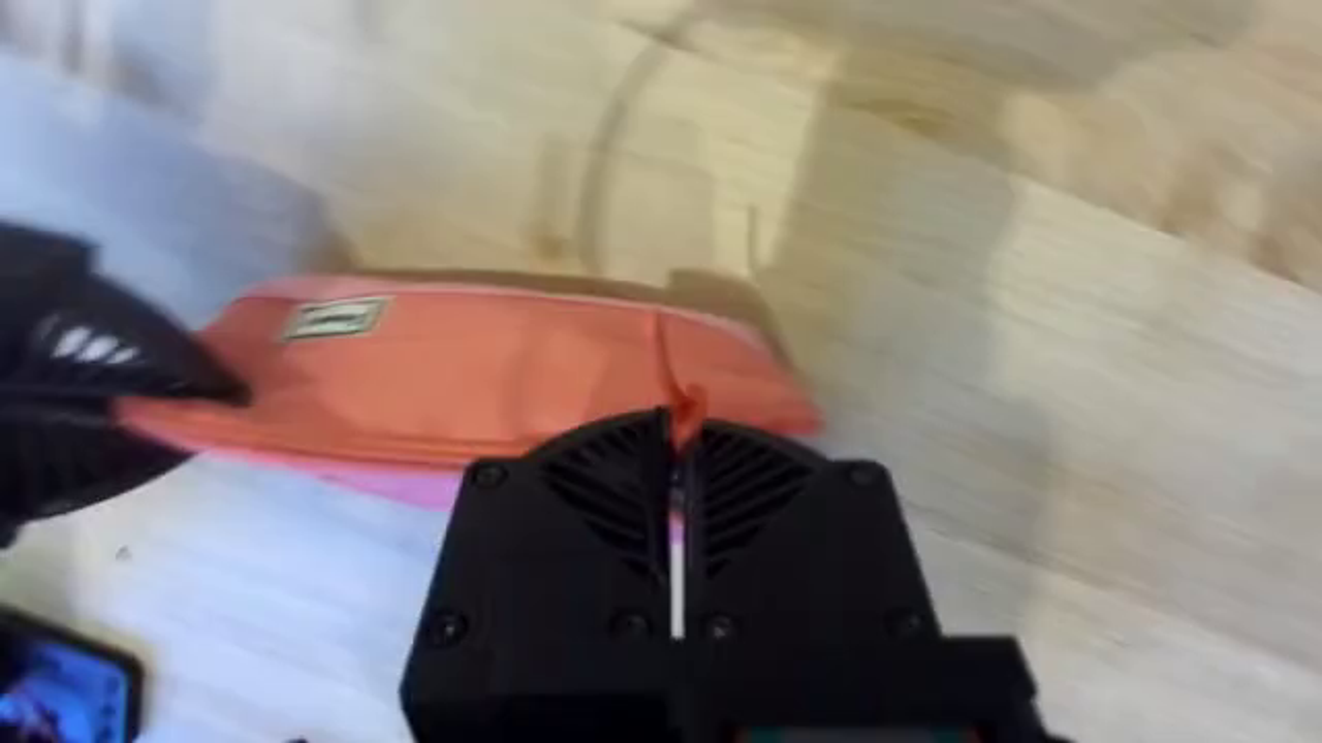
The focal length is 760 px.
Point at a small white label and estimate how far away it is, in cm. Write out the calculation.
Location: (345, 316)
Edges: (290, 322), (379, 314)
Apparent size = √((379 − 290)² + (322 − 314)²) = 89 px
Real size ≈ 3.3 cm
Distance from the camera = focal length × real size ÷ apparent size = 760 × 3.3 ÷ 89 = 28.2 cm
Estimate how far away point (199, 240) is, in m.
0.309
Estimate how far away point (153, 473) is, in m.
0.244
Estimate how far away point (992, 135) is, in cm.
25.6
